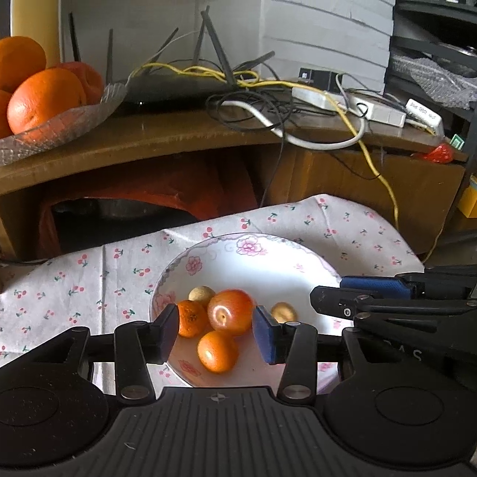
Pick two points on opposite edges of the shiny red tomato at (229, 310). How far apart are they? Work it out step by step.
True span ≈ 3.4 cm
Edges: (227, 331), (233, 289)
Span in the image = √((233 − 227)² + (331 − 289)²) = 42 px
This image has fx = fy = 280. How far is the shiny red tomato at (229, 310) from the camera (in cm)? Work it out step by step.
Depth = focal length × true span / span in the image = 280 × 3.4 / 42 = 22.7 cm
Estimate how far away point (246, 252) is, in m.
0.293
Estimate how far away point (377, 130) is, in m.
0.352
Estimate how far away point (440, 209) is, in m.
0.450
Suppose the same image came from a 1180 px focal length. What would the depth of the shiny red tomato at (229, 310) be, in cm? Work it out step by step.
Depth = focal length × true span / span in the image = 1180 × 3.4 / 42 = 95.5 cm
